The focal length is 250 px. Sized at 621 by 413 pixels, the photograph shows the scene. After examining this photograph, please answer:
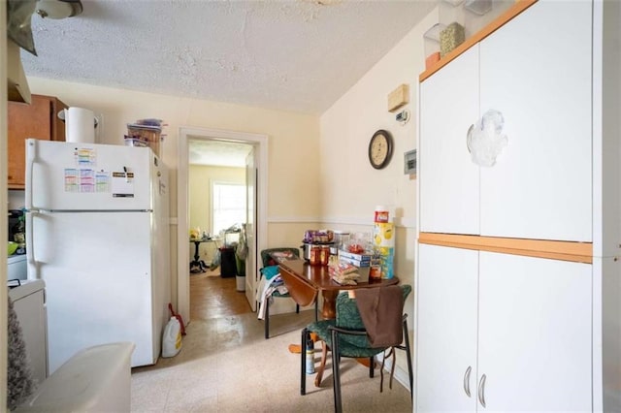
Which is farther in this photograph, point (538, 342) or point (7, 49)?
point (538, 342)

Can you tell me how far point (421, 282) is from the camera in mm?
1204

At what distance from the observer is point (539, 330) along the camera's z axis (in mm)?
752

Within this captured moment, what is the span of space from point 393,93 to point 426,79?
760mm

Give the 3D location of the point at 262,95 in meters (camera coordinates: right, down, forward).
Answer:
(-0.53, -1.23, 2.81)

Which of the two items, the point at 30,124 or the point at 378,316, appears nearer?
the point at 378,316

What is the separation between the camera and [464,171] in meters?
1.01

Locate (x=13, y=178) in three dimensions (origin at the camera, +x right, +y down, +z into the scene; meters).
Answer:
(-2.45, -0.23, 2.10)

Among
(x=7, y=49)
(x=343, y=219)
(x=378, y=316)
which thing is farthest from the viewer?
(x=343, y=219)

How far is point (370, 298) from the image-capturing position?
1.35m

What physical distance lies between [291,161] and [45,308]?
2539 millimetres

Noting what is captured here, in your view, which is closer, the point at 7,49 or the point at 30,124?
the point at 7,49

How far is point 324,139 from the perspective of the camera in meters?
3.28

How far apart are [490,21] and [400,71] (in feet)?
3.01

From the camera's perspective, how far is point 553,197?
728 millimetres

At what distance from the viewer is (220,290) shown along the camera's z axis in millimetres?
4172

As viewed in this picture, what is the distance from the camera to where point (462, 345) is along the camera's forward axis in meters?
0.99

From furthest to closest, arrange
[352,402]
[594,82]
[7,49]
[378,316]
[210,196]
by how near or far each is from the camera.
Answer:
1. [210,196]
2. [352,402]
3. [378,316]
4. [594,82]
5. [7,49]

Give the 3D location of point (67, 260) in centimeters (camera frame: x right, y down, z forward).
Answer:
(-176, 39, 184)

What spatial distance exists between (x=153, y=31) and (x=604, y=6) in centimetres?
230

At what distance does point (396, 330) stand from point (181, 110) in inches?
118

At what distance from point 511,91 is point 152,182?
2317 mm

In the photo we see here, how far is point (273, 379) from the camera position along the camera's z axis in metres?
1.90
